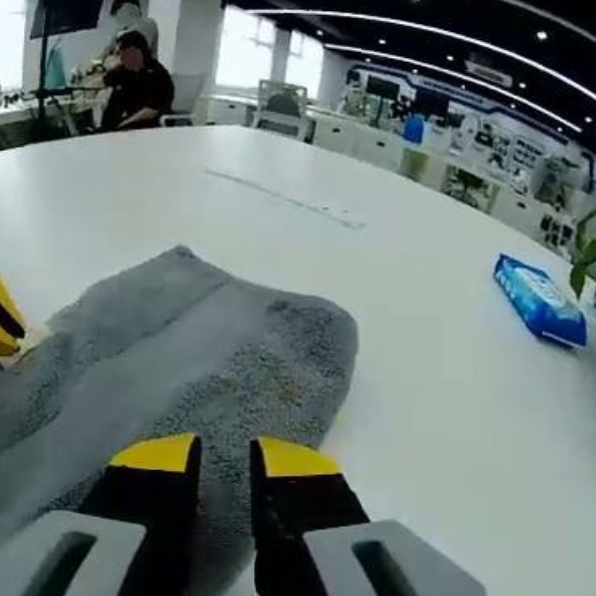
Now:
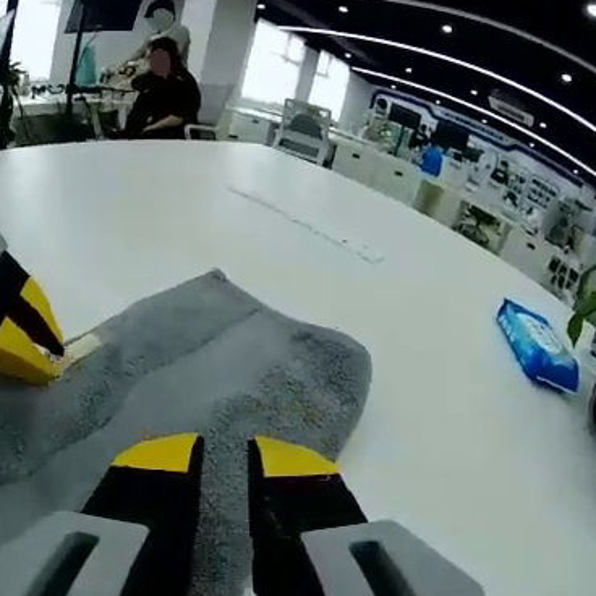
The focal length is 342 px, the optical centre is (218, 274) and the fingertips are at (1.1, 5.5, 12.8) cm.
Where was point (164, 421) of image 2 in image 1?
[119, 410]
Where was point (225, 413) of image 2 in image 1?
[186, 398]
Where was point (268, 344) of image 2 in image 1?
[238, 318]
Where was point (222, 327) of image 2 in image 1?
[187, 305]
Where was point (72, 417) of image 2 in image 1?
[21, 411]
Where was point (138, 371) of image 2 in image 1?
[87, 359]
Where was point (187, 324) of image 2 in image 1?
[147, 305]
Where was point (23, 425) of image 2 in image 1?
out of view
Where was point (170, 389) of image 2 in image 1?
[128, 376]
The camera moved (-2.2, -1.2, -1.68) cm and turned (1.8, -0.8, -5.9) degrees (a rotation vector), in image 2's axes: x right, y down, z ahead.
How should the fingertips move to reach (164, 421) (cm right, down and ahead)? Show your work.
Same point in image 1: (119, 410)
Lens distortion: too large to triangulate
Estimated depth ~ 17.7 cm
Right of the camera ~ -3.0 cm
Down from the camera ~ 8.3 cm
Offset = (right, down, depth) - fingertips = (-3.0, 8.3, 17.7) - (1.1, 5.5, 12.8) = (-4.1, 2.8, 4.9) cm
Would the fingertips close on that exact spot? no
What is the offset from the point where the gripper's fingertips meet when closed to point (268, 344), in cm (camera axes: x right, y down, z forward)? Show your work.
Same point in image 1: (238, 318)
Lens distortion: small
Corrected for the turn = (238, 318) rotated by (-1.8, 0.8, 5.9) degrees = (238, 331)
Parallax in x = 238 - 268 = -30 px
Pixels from centre = 238 - 218 = 20 px
Depth = (focal length * move right - pixels from centre * move ahead) / parallax = (342 * (-2.2) - 20 * (-1.68)) / (-30) = (-752.4 - (-33.6)) / (-30) = -718.8 / (-30) = 24.0 cm
Right of the camera ~ 3.6 cm
Down from the camera ~ 5.0 cm
Offset = (right, down, depth) - fingertips = (3.6, 5.0, 24.0) - (1.1, 5.5, 12.8) = (2.5, -0.5, 11.2) cm
Would the fingertips close on that exact spot? no
